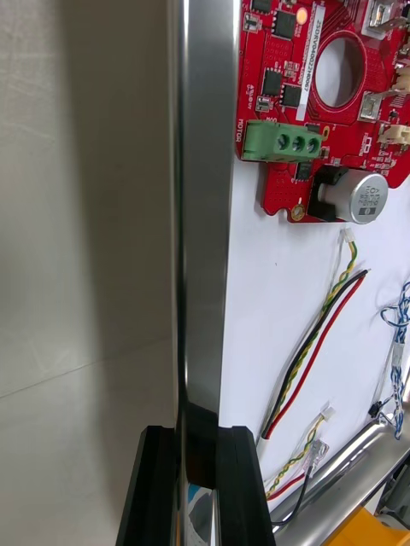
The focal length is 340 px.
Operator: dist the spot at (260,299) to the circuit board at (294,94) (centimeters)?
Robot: 8.9 cm
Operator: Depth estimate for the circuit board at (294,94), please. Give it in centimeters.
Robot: 12.0 cm
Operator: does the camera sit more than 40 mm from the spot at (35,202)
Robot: Yep
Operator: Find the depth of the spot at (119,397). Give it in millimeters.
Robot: 134 mm
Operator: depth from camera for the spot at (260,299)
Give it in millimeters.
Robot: 164 mm
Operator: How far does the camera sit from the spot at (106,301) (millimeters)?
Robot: 114 mm
